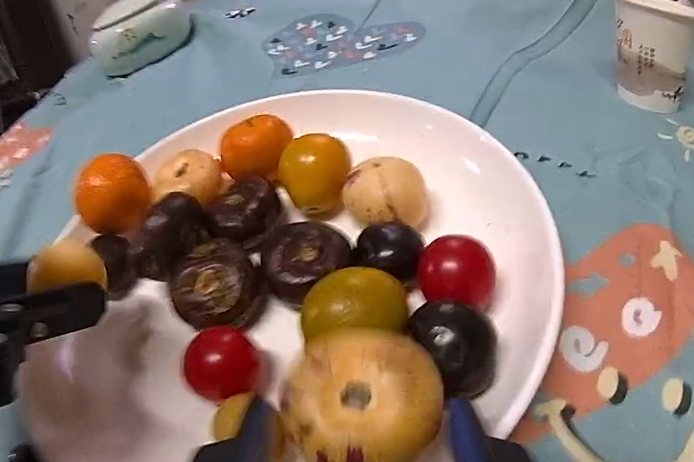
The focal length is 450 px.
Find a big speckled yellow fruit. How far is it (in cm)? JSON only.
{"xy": [361, 406], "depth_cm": 10.7}
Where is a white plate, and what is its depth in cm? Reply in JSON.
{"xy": [115, 422], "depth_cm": 17.1}
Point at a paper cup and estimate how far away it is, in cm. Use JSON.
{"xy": [657, 29], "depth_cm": 21.1}
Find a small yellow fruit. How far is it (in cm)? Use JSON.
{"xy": [67, 261], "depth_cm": 15.6}
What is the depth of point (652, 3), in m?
0.206
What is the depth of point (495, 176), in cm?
19.7
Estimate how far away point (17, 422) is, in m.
0.183
